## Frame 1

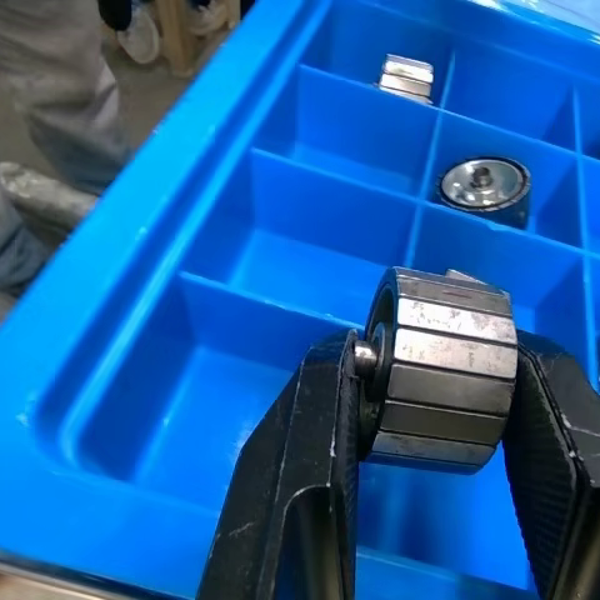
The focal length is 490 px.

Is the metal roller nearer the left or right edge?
Right
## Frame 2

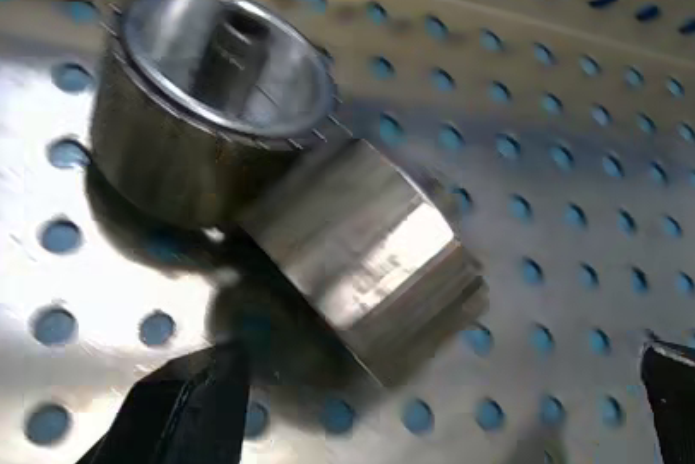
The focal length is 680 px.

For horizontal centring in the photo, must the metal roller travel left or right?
Right
